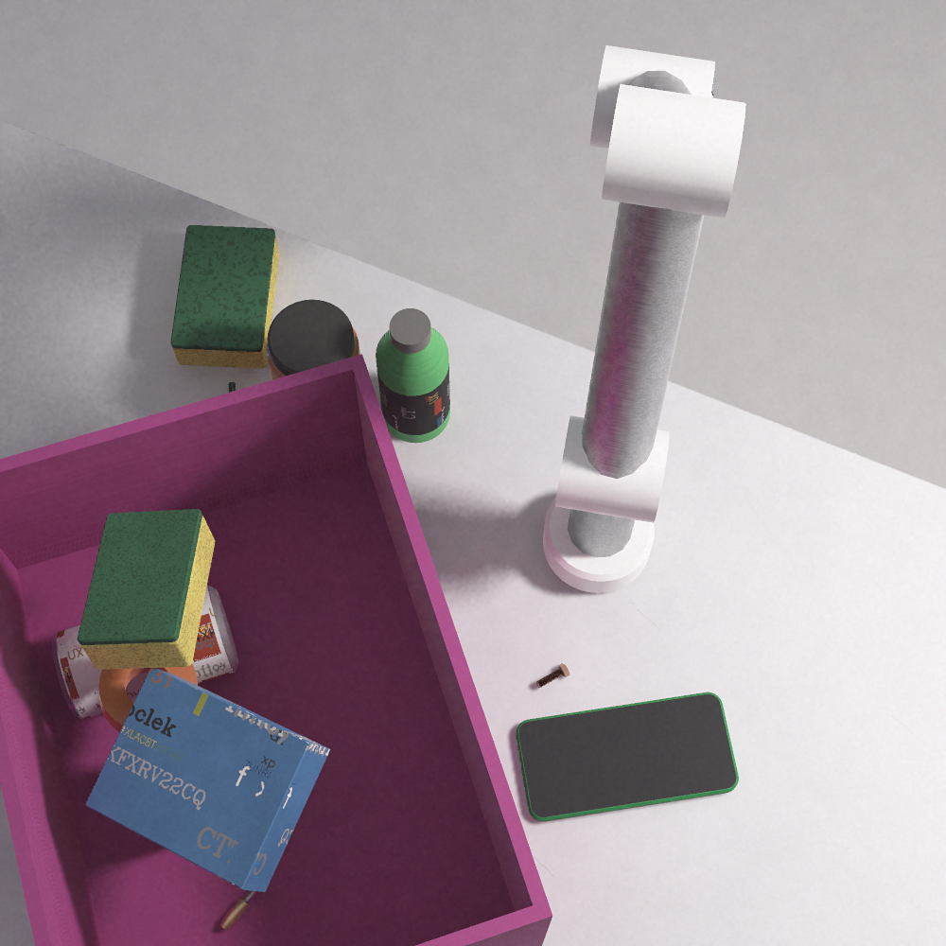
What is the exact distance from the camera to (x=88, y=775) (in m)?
1.155

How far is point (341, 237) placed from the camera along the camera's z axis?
215.8cm

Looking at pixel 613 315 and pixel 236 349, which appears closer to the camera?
pixel 613 315

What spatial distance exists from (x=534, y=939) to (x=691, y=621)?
0.924 ft

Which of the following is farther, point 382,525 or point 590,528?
point 382,525

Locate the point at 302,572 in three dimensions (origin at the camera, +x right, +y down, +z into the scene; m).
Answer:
(-0.131, 0.077, 1.217)

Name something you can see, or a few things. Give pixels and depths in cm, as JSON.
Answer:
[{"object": "sponge", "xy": [148, 589], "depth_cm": 103.5}, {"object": "bolt", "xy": [553, 675], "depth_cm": 118.1}]

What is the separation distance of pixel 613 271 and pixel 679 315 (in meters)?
0.053

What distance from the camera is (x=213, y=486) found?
1.197 m

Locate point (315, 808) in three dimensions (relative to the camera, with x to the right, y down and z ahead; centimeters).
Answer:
(-11.4, 24.3, 114.6)

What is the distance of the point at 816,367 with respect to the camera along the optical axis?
81.98 inches

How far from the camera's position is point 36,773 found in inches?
41.61

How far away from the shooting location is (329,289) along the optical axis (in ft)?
4.322

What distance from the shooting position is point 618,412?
3.325 ft

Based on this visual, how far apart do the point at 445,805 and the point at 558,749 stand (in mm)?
92

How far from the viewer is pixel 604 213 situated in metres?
2.174

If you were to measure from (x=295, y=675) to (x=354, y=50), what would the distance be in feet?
4.375

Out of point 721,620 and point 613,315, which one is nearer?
point 613,315
